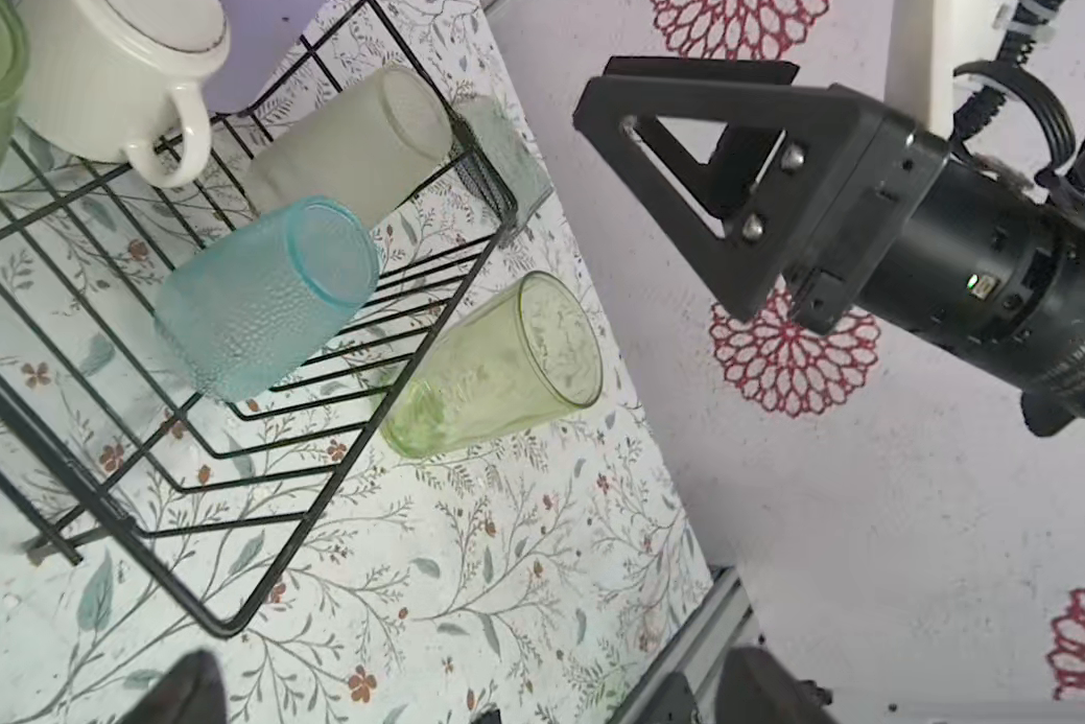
the teal tumbler at pixel x=259, y=300 est. width: 6.6 cm.
physical length of the teal tumbler at pixel x=259, y=300: 10.7 cm.
the teal tumbler at pixel x=259, y=300 to the white mug at pixel x=119, y=3 straight line: 13.4 cm.
the teal tumbler at pixel x=259, y=300 camera distance: 31.8 cm.
